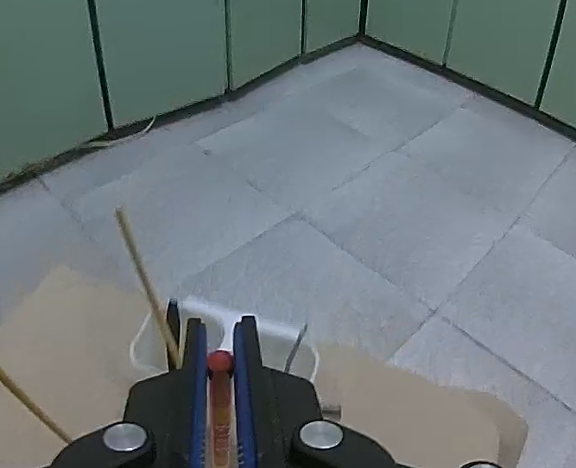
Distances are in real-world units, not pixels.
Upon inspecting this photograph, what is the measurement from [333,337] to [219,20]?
1197mm

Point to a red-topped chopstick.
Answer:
(220,456)

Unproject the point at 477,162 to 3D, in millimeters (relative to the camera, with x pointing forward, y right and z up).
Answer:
(1812, 687, 244)

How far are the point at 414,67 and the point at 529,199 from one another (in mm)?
970

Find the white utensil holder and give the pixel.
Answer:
(218,325)

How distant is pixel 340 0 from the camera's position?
7.383ft

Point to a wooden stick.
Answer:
(146,283)

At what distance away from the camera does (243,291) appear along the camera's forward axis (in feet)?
4.382

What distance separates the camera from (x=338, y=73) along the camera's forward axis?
226.5cm

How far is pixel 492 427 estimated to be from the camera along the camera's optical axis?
1.739 ft

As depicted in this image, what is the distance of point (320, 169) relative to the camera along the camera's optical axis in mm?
1724

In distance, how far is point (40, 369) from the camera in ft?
1.787

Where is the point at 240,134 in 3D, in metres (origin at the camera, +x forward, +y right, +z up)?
(1.859, -0.166, 0.354)

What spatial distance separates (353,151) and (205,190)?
1.777 feet

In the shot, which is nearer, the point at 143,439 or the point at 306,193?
the point at 143,439

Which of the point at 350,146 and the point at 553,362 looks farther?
the point at 350,146

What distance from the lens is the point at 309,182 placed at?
167.8cm

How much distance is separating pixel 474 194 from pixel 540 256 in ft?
1.029

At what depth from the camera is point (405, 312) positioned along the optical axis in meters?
1.313

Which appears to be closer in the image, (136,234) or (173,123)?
(136,234)
